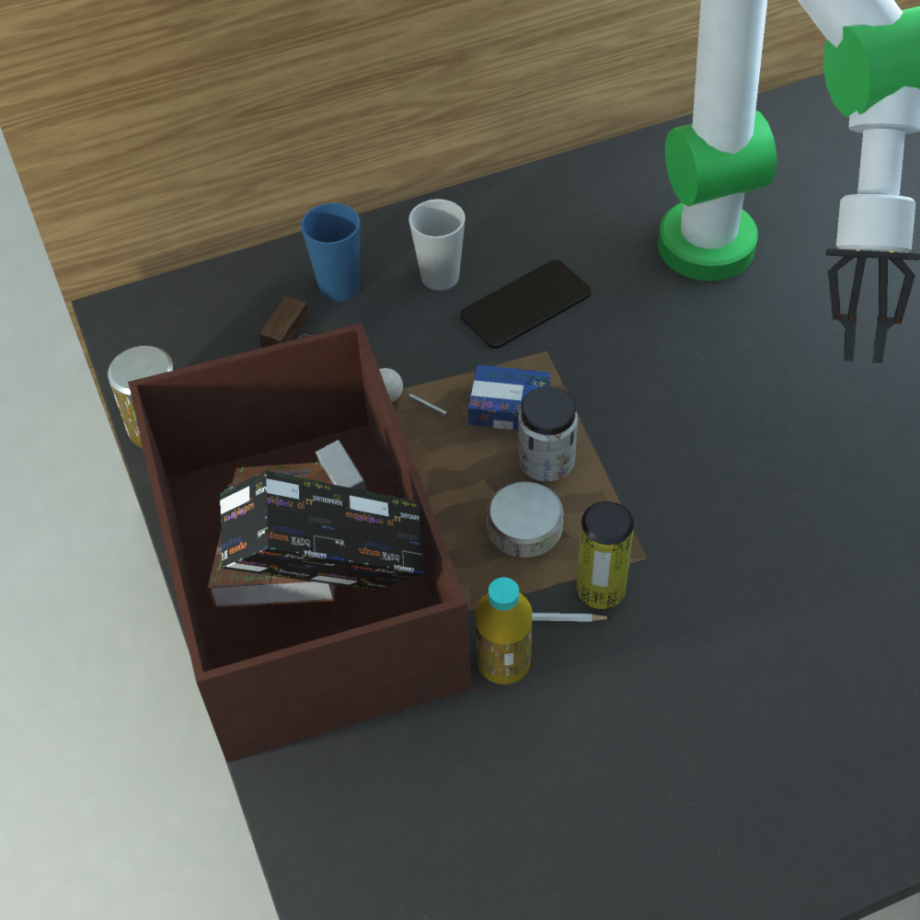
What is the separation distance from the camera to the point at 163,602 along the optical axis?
2257 mm

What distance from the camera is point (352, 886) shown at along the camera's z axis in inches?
51.89

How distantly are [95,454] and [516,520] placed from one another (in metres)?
1.164

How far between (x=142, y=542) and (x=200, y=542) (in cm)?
81.1

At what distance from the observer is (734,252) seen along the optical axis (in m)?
1.767

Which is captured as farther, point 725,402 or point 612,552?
point 725,402

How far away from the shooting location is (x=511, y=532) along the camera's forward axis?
4.971 feet

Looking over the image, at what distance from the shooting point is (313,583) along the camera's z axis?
1359mm

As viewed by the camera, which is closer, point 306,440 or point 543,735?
point 543,735

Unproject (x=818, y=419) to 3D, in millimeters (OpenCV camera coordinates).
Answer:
(425, -47, 1643)

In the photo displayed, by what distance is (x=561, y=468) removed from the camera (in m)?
1.579

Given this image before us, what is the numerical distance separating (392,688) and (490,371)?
1.459ft

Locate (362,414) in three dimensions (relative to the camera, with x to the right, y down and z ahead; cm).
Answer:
(-11.6, -5.4, 163.4)

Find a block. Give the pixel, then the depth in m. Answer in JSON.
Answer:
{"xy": [340, 466], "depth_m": 1.448}

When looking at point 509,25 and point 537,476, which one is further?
point 509,25

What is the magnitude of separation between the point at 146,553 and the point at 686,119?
1.116m

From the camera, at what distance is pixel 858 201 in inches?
56.78

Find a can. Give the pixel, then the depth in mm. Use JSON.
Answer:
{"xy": [604, 555], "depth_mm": 1404}

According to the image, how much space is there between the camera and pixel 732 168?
165.8 cm
